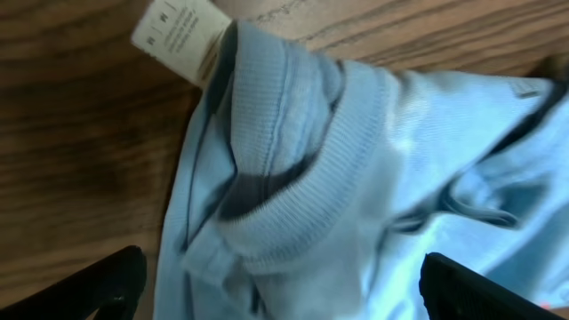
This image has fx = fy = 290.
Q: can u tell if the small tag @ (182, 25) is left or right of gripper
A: left
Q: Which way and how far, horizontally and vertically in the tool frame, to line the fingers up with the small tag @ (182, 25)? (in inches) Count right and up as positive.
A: [-1.4, 2.8]
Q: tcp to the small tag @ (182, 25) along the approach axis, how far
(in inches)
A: 1.5
